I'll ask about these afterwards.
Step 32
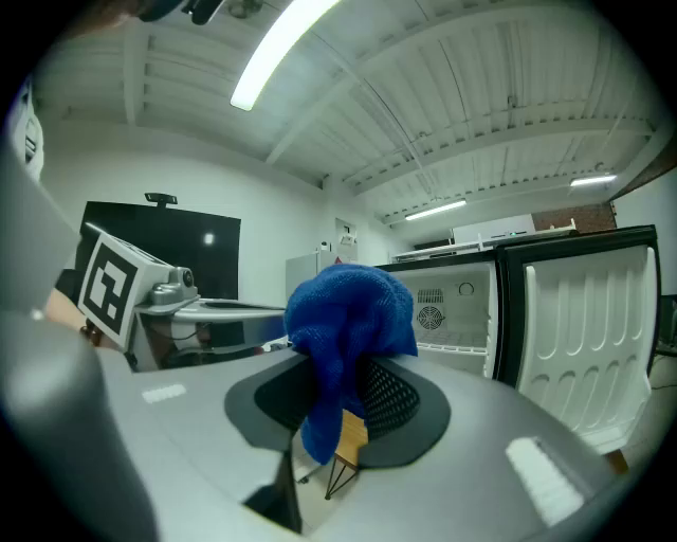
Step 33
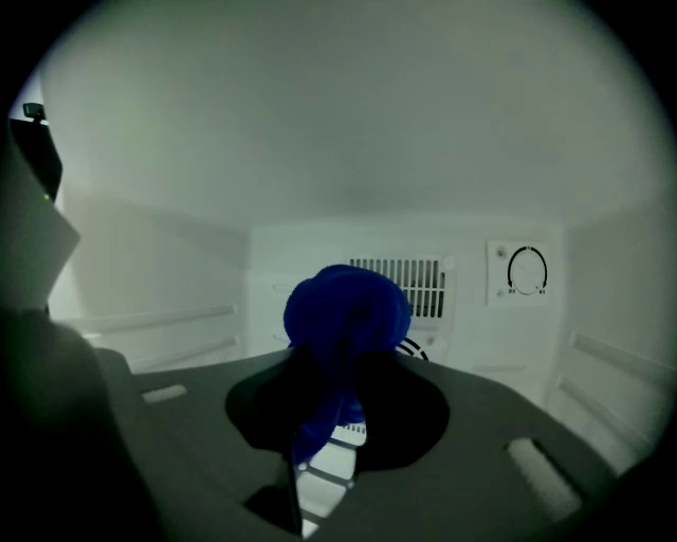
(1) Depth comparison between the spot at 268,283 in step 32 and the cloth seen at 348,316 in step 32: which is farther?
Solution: The more distant is the spot at 268,283 in step 32.
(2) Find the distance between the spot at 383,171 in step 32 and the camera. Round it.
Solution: Depth: 227 cm.
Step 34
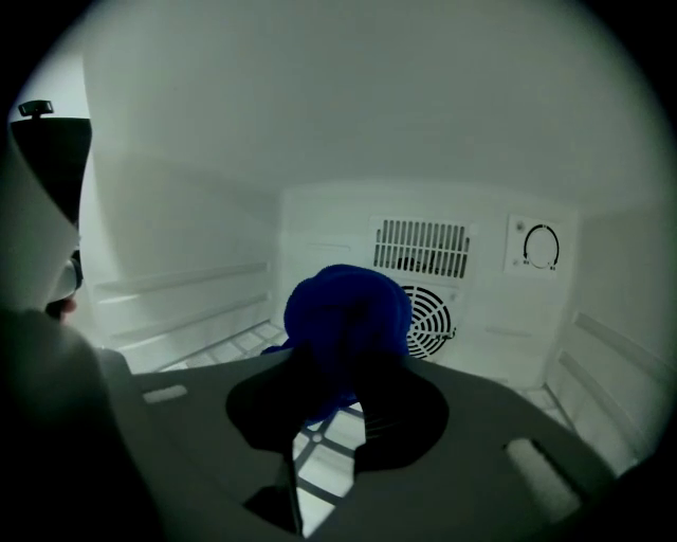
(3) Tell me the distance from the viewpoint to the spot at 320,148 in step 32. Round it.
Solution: Looks like 181 cm.
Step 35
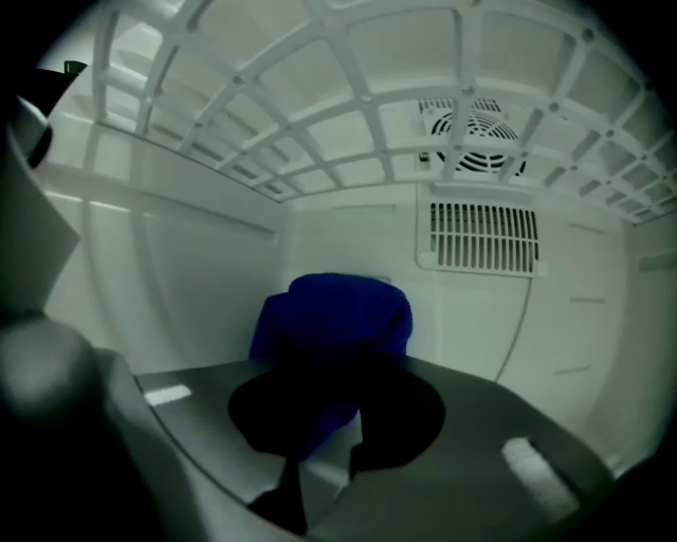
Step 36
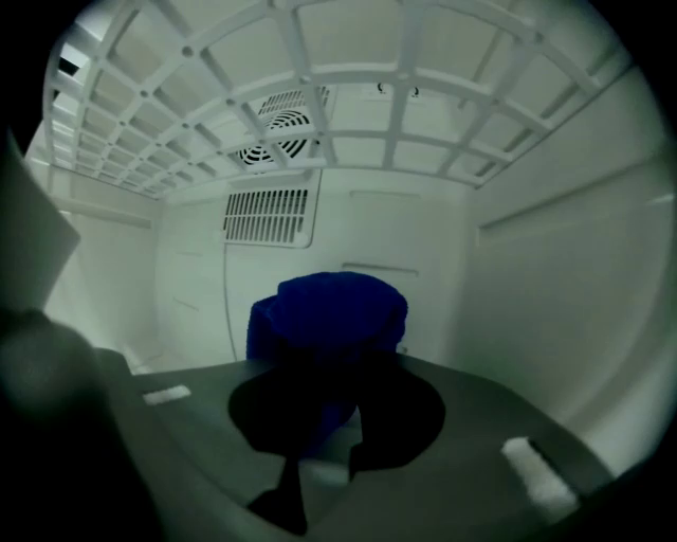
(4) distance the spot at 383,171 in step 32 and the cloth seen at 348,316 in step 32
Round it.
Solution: About 276 cm, straight-line.
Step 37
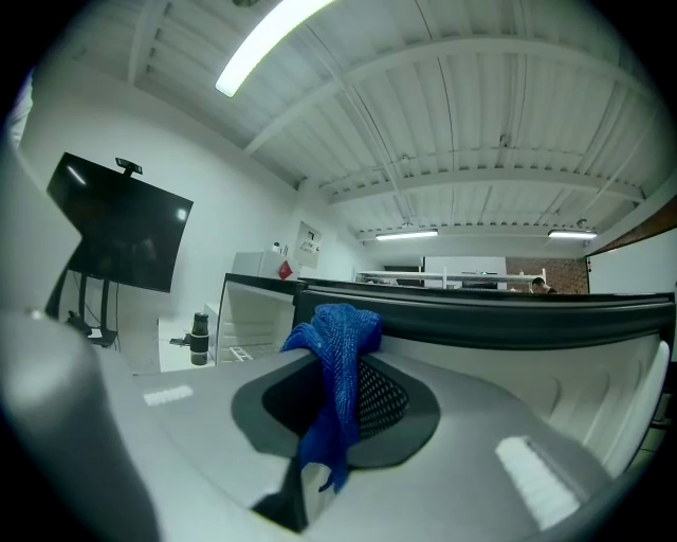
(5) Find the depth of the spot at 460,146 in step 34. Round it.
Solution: About 7 cm.
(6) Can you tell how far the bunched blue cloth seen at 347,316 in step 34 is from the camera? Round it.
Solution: About 8 cm from the camera.
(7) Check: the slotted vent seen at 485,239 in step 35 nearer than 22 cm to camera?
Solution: Yes.
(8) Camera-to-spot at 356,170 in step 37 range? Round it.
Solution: It's 203 cm away.
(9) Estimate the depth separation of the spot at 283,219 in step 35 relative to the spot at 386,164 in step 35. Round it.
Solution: I'd say 7 cm.
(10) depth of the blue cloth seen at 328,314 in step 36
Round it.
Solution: It's roughly 8 cm from the lens.
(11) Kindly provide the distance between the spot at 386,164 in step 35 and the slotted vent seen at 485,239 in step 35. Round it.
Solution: Close to 9 cm.
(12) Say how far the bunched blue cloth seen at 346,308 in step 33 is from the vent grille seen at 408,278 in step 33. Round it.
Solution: About 6 cm, straight-line.
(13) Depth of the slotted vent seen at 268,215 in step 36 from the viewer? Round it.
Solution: Roughly 13 cm from the viewpoint.
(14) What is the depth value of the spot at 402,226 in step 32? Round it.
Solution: 402 cm.
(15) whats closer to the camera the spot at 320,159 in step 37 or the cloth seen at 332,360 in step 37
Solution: the cloth seen at 332,360 in step 37
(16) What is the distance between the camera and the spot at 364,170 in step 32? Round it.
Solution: 221 cm or so.
